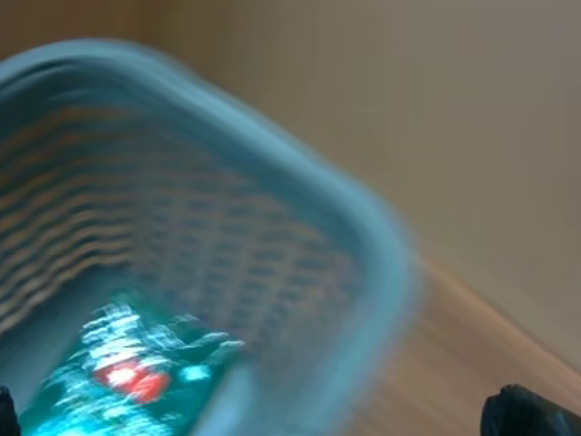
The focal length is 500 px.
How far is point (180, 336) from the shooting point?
0.495m

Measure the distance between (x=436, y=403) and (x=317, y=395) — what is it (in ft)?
1.234

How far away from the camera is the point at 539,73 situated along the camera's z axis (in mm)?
482

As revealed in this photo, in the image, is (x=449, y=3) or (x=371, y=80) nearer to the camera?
(x=449, y=3)

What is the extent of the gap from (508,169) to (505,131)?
4.5 cm

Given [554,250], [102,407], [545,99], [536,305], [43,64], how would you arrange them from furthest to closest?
[536,305] → [554,250] → [545,99] → [102,407] → [43,64]

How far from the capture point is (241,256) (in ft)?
1.314

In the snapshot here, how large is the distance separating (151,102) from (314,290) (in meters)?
0.182

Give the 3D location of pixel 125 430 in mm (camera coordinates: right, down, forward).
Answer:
(-149, 192, 429)

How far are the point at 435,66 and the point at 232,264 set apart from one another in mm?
310

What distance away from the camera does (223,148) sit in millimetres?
347

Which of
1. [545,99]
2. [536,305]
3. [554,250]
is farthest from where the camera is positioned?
[536,305]

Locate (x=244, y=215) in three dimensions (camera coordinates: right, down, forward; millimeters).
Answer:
(-35, -1, 373)

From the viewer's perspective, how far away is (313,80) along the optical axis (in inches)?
25.65

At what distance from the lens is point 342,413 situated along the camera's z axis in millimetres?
244

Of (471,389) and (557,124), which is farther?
(471,389)

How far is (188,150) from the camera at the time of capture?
14.49 inches

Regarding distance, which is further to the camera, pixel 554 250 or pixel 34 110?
pixel 554 250

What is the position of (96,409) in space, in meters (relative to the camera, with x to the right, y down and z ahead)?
(-0.177, 0.175, 0.433)

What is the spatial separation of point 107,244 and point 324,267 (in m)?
0.250

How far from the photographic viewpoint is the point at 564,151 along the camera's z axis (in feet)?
1.654

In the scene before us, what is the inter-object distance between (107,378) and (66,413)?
0.046m

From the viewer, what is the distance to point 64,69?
13.46 inches
